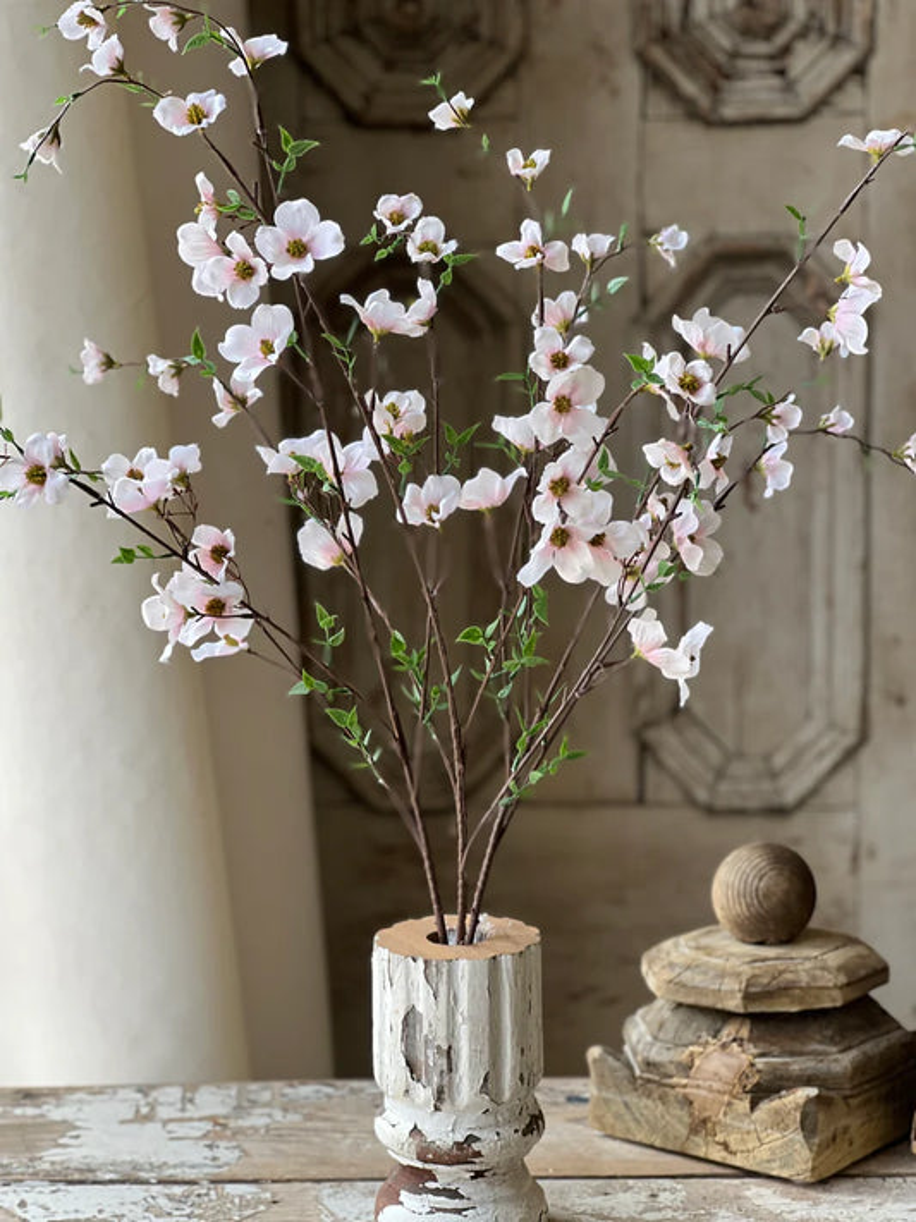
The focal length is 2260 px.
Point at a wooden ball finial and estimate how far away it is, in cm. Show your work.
Position in the image: (763, 892)
Opposite edges: (715, 873), (812, 911)
Size in the image = √((812 − 715)² + (911 − 873)²) = 104 px
Real size ≈ 6.8 cm
Distance = focal length × real size ÷ size in the image = 2260 × 6.8 ÷ 104 = 147.8 cm
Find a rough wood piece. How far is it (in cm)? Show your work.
Position in the image: (762, 971)
Opposite edges: (643, 970), (887, 971)
Size in the image = √((887 − 643)² + (971 − 970)²) = 244 px
Real size ≈ 15.9 cm
Distance = focal length × real size ÷ size in the image = 2260 × 15.9 ÷ 244 = 147.3 cm
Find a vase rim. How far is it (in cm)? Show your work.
Position in the image: (482, 949)
Opposite edges: (375, 940), (540, 937)
Size in the image = √((540 − 375)² + (940 − 937)²) = 165 px
Real size ≈ 9.8 cm
Distance = focal length × real size ÷ size in the image = 2260 × 9.8 ÷ 165 = 134.2 cm
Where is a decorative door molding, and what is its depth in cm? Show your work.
Position in the image: (781, 578)
Opposite edges: (765, 810), (786, 248)
Size in the image = √((786 − 765)² + (810 − 248)²) = 562 px
Real size ≈ 47.6 cm
Distance = focal length × real size ÷ size in the image = 2260 × 47.6 ÷ 562 = 191.4 cm
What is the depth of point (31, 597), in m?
1.644
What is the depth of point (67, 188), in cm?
161.9
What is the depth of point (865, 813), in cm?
192.6
